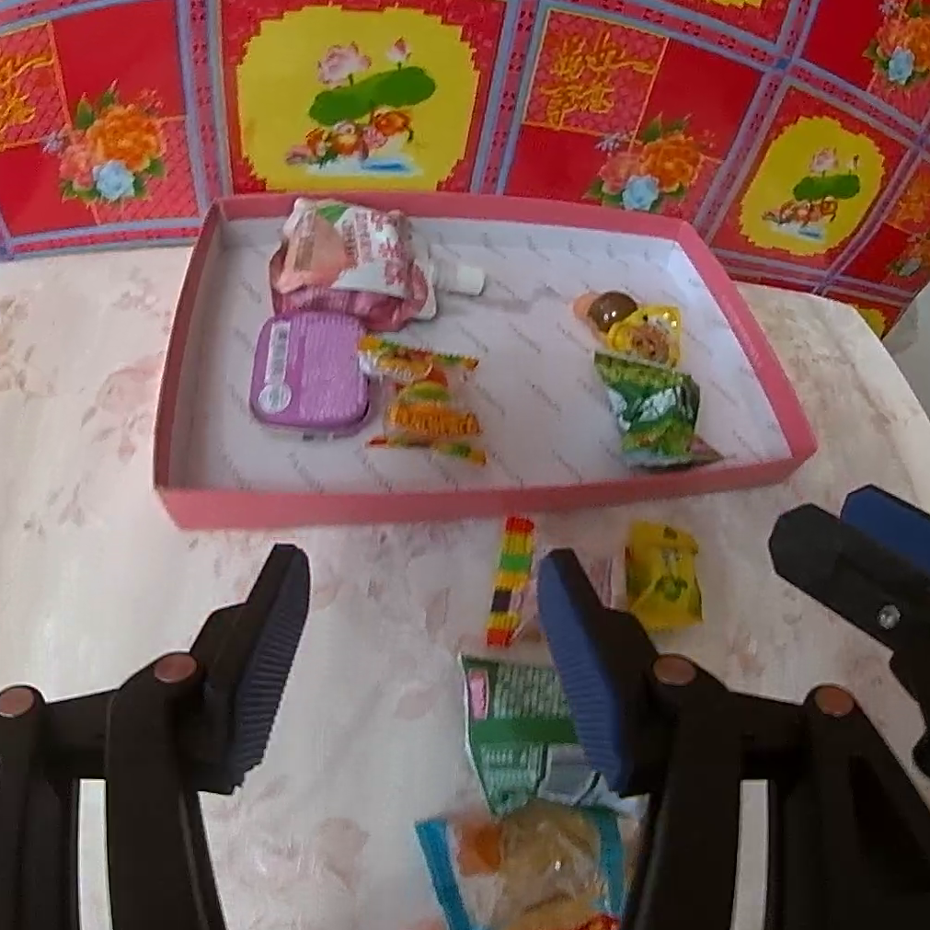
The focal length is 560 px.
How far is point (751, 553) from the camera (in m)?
0.215
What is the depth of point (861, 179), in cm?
26.7
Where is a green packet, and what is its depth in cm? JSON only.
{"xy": [526, 755], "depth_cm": 13.5}
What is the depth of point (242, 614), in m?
0.091
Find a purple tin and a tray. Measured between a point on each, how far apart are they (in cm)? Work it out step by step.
Purple tin: pixel (306, 386), depth ≈ 21.7 cm
Tray: pixel (230, 474), depth ≈ 21.1 cm
Difference in the image plane ≈ 4.5 cm
Depth difference = 21.7 - 21.1 = 0.6 cm
Distance = sqrt(difference in the image plane^2 + depth difference^2) = sqrt(4.5^2 + 0.6^2) = 4.5 cm
